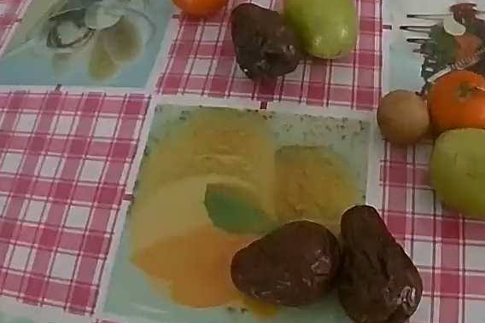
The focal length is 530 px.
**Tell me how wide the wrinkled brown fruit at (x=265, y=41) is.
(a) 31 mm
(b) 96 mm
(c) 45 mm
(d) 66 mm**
(a) 31 mm

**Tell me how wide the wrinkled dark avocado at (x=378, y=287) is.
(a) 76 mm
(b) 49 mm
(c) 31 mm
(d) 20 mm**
(c) 31 mm

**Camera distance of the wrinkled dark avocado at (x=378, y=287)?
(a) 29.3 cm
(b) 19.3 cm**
(b) 19.3 cm

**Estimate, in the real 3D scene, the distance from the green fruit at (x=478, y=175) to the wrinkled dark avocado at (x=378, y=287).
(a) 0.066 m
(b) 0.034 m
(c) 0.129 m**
(a) 0.066 m

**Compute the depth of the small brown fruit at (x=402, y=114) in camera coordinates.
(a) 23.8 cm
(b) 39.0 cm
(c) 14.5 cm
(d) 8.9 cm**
(a) 23.8 cm

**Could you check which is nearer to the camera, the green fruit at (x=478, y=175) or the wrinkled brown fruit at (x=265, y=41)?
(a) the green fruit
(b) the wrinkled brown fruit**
(a) the green fruit

